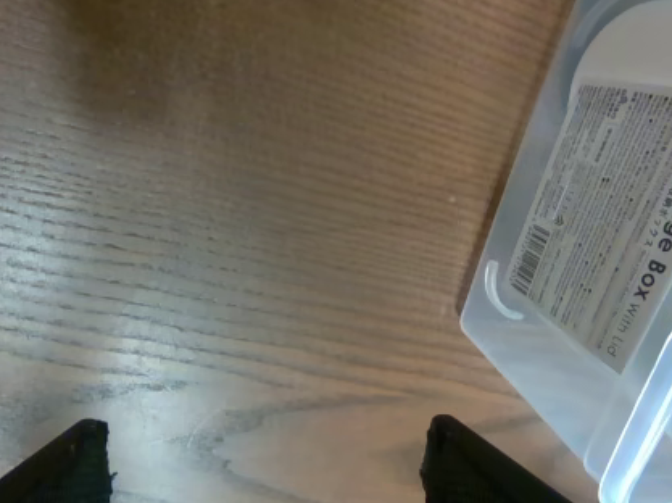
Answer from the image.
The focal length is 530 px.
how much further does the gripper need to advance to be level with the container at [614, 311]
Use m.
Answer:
0.052
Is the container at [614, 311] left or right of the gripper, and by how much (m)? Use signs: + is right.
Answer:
+0.098
